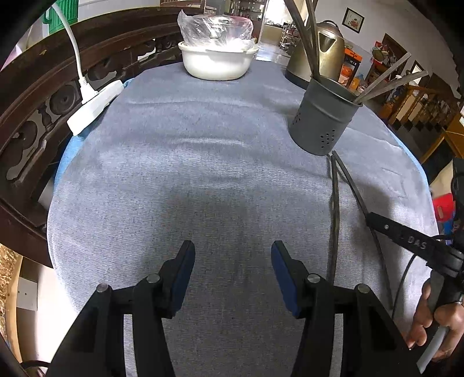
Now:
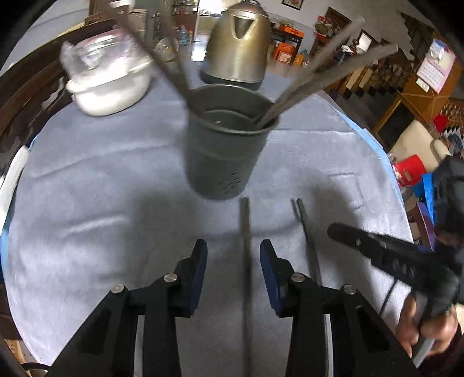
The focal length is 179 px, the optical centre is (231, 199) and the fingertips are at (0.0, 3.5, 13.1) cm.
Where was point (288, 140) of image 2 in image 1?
[354, 136]
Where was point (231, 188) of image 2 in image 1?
[327, 143]
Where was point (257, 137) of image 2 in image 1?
[352, 109]
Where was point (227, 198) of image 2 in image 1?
[318, 153]
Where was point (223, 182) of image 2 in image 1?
[324, 136]
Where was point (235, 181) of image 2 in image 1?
[331, 138]
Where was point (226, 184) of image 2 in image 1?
[325, 138]
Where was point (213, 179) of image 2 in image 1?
[318, 132]
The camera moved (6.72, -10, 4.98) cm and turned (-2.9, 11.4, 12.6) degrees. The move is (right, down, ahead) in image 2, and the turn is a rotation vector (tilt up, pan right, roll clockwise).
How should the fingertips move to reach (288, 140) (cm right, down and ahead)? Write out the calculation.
Same point in image 1: (354, 136)
Lens distortion: too large to triangulate
Depth ≈ 28.6 cm
Right of the camera ≈ 9.8 cm
Down from the camera ≈ -10.1 cm
From the fingertips = (right, down, depth) − fingertips = (9.8, -10.1, 28.6) − (0.0, 3.5, 13.1) = (9.8, -13.6, 15.5) cm
Between the fingers? no
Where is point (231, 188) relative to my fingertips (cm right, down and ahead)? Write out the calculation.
Same point in image 1: (327, 143)
Lens distortion: too large to triangulate
Depth ≈ 18.1 cm
Right of the camera = (x − centre x) × depth / focal length = (231 − 231) × 18.1 / 179 = 0.0 cm
Down from the camera = (y − centre y) × depth / focal length = (188 − 199) × 18.1 / 179 = -1.1 cm
From the fingertips = (right, down, depth) − fingertips = (0.0, -1.1, 18.1) − (0.0, 3.5, 13.1) = (0.0, -4.6, 5.0) cm
Between the fingers? no
